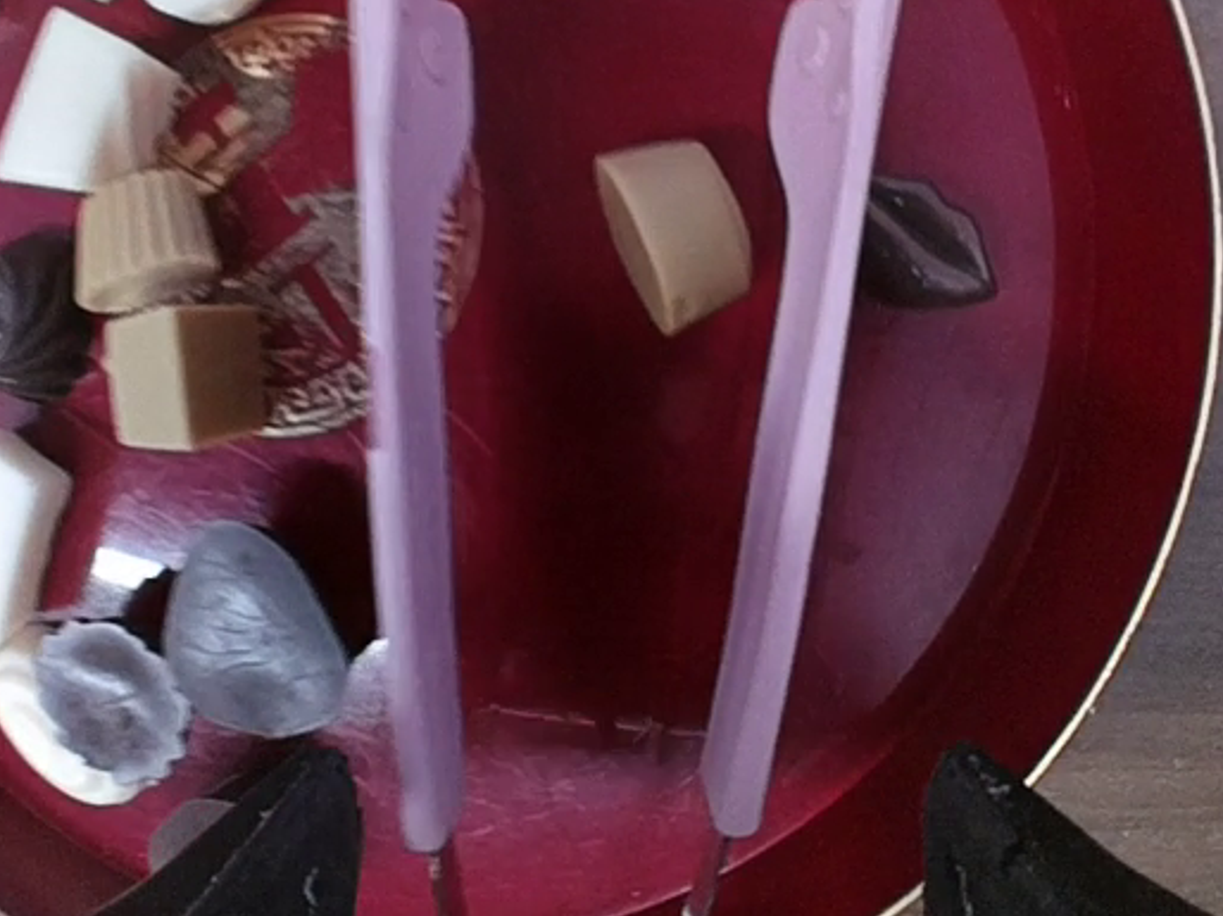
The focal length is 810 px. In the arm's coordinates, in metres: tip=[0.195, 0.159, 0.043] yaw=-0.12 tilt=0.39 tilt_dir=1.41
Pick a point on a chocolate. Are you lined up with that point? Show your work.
Chocolate: at (20, 327)
Going straight down, the gripper lands at: (635, 688)
Offset right in the picture ≈ -0.098 m
Offset up in the picture ≈ 0.063 m
Picture right, in the arm's axes = (cos(yaw), sin(yaw)) = (cos(-0.12), sin(-0.12)) = (0.993, -0.120)
Picture up, in the arm's axes = (-sin(yaw), cos(yaw)) = (0.120, 0.993)
Move = offset right × picture right + offset up × picture up = -0.098 × (0.993, -0.120) + 0.063 × (0.120, 0.993) = (-0.090, 0.074) m
Goal = tip + move = (0.195, 0.159) + (-0.090, 0.074) = (0.105, 0.233) m
Length of the move = √((-0.090)² + 0.074²) = 0.117 m
Lined up (within 0.02 m)? 0.117 ≥ 0.02, so no
